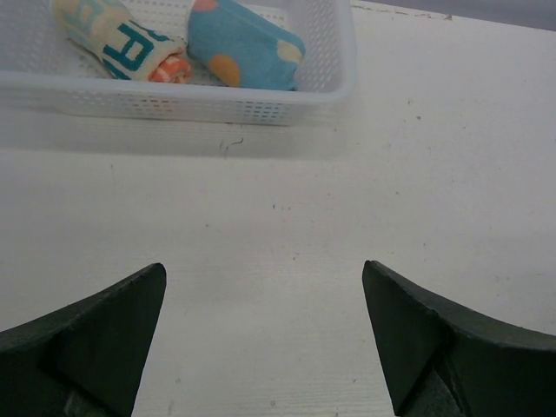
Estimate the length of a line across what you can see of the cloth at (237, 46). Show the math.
Real size ≈ 13.0 cm
Edges: (189, 20), (294, 78)
Size in the image = √((294 − 189)² + (78 − 20)²) = 120 px
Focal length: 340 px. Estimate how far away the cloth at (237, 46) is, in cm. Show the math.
Distance = focal length × real size / size in the image = 340 × 13.0 / 120 = 36.8 cm
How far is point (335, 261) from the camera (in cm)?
38.1
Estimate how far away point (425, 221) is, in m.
0.419
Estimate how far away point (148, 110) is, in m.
0.368
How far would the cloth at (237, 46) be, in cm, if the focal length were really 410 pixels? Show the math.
Distance = focal length × real size / size in the image = 410 × 13.0 / 120 = 44.4 cm
